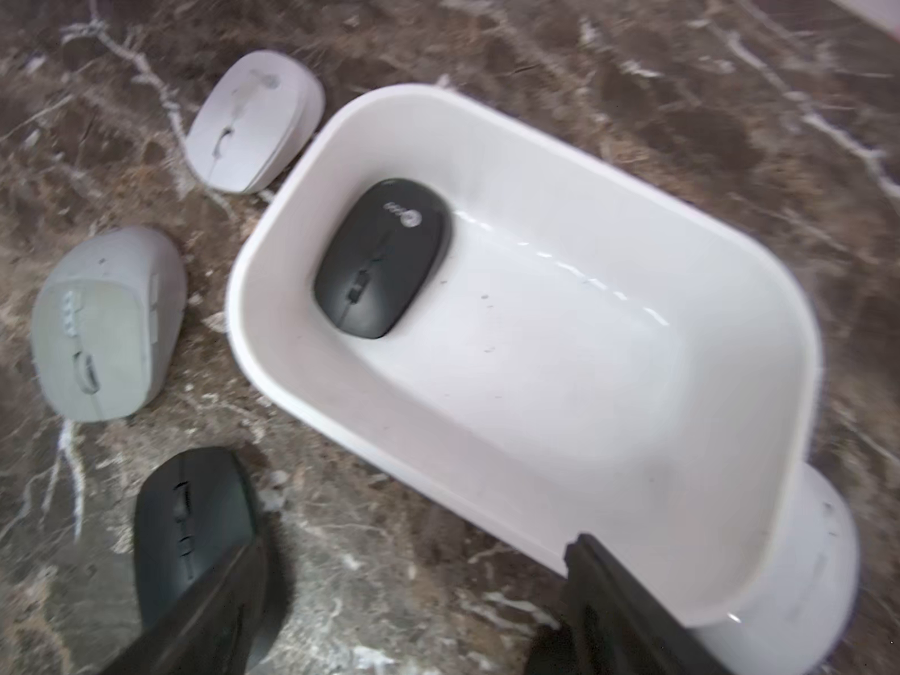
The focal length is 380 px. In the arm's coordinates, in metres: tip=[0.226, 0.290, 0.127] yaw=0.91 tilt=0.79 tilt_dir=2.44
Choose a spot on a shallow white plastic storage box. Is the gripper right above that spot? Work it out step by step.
Shallow white plastic storage box: pixel (516, 148)
Going straight down, the gripper lands at: (402, 516)
Offset right in the picture ≈ 0.056 m
Offset up in the picture ≈ 0.169 m
Picture right, in the arm's axes = (cos(yaw), sin(yaw)) = (cos(0.91), sin(0.91)) = (0.614, 0.790)
Picture up, in the arm's axes = (-sin(yaw), cos(yaw)) = (-0.790, 0.614)
Move = offset right × picture right + offset up × picture up = 0.056 × (0.614, 0.790) + 0.169 × (-0.790, 0.614) = (-0.099, 0.148) m
New position = tip + move = (0.226, 0.290) + (-0.099, 0.148) = (0.127, 0.438) m
Distance to move = √((-0.099)² + 0.148²) = 0.178 m
Lined up (within 0.02 m)? 0.178 ≥ 0.02, so no
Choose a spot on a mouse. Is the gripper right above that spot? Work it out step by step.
Mouse: pixel (383, 258)
Going straight down, the gripper lands at: (402, 516)
Offset right in the picture ≈ -0.012 m
Offset up in the picture ≈ 0.125 m
Picture right, in the arm's axes = (cos(yaw), sin(yaw)) = (cos(0.91), sin(0.91)) = (0.614, 0.790)
Picture up, in the arm's axes = (-sin(yaw), cos(yaw)) = (-0.790, 0.614)
Move = offset right × picture right + offset up × picture up = -0.012 × (0.614, 0.790) + 0.125 × (-0.790, 0.614) = (-0.106, 0.067) m
New position = tip + move = (0.226, 0.290) + (-0.106, 0.067) = (0.120, 0.357) m
Distance to move = √((-0.106)² + 0.067²) = 0.125 m
Lined up (within 0.02 m)? 0.125 ≥ 0.02, so no
